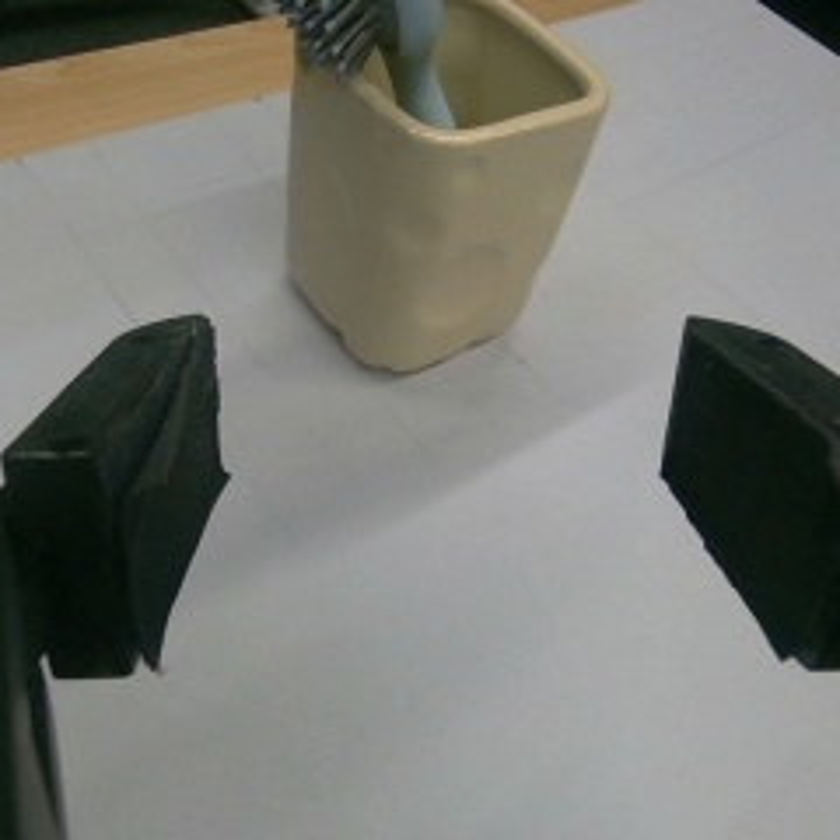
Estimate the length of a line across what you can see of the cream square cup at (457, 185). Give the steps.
Physical size ≈ 9.9 cm
Endpoints: (288, 185), (575, 185)
Size in pixels = 575 - 288 = 287 px
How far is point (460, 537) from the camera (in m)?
0.260
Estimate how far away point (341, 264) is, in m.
0.264
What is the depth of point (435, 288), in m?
0.253
